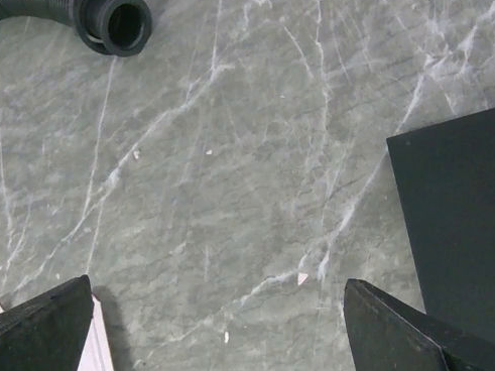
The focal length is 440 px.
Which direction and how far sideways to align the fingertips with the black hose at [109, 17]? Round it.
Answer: left: 11 cm
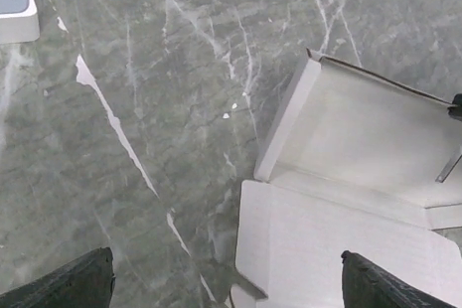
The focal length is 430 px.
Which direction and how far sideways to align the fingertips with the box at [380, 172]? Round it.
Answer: right: 10 cm
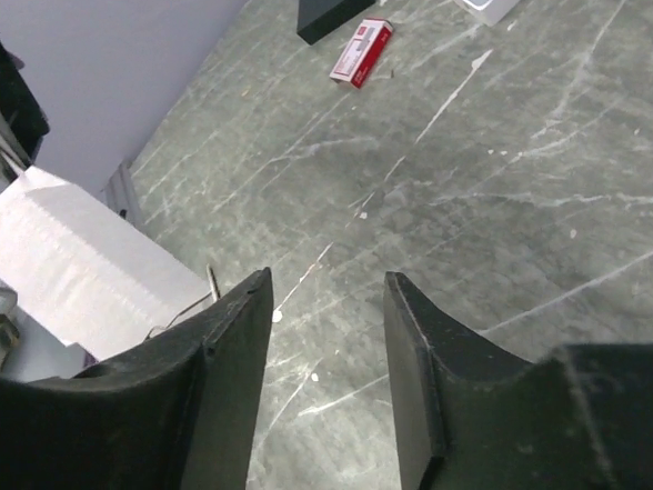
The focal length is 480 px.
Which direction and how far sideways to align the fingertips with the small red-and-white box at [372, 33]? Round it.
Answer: right: 3 cm
